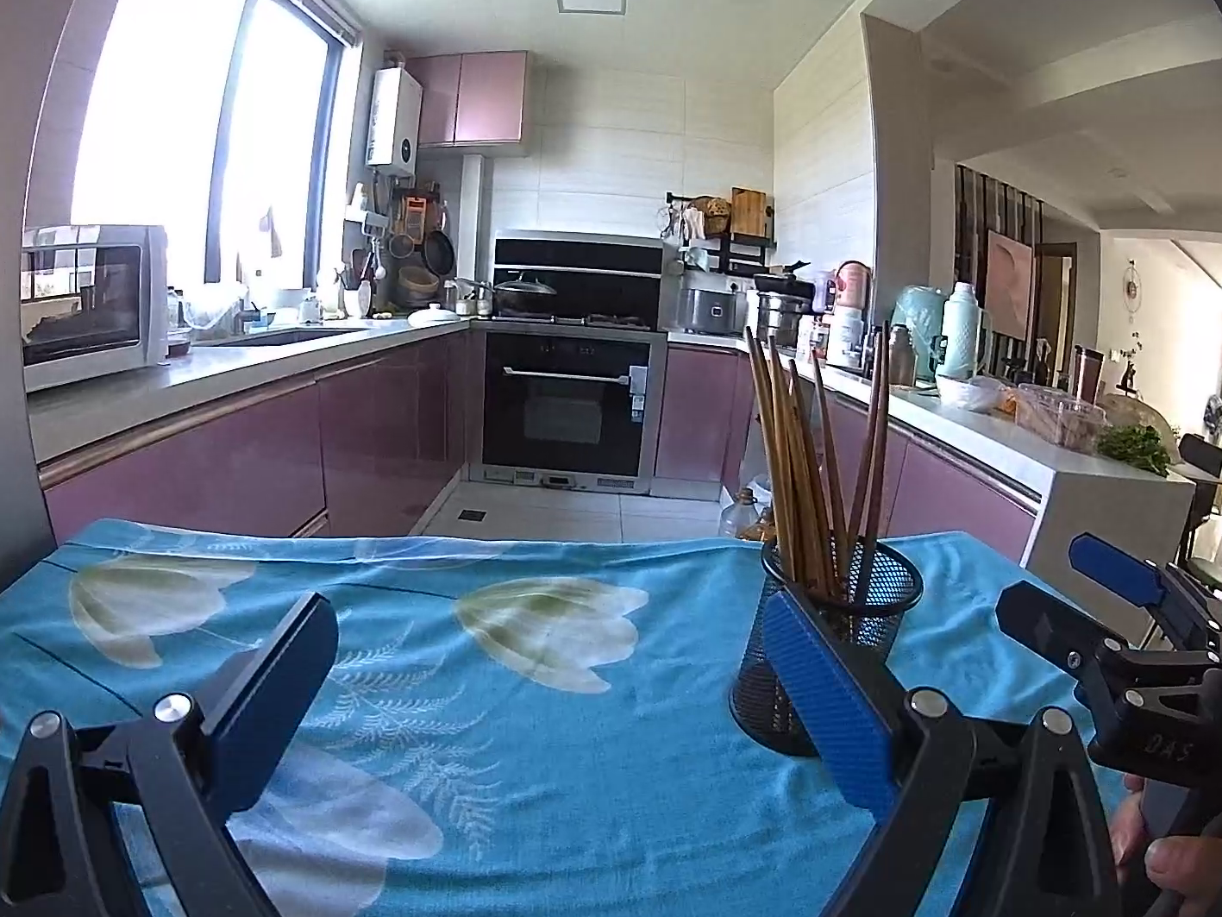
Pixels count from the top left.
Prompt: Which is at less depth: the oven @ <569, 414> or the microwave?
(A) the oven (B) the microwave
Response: B

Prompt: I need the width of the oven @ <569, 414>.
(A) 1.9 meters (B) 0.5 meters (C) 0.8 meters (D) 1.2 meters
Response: C

